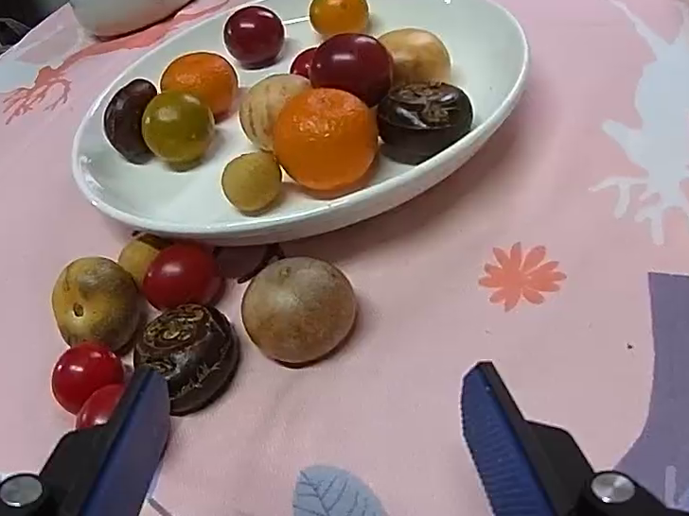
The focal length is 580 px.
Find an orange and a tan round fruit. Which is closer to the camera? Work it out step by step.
Orange: at (323, 132), depth ≈ 24.2 cm
Tan round fruit: at (296, 303), depth ≈ 19.8 cm
Depths: 19.8 < 24.2
Closer to the camera: tan round fruit
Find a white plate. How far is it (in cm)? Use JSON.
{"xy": [154, 197], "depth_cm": 29.7}
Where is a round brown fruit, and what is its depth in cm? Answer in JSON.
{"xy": [417, 52], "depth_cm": 28.7}
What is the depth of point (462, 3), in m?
0.332
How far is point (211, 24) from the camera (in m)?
0.398
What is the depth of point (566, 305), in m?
0.197
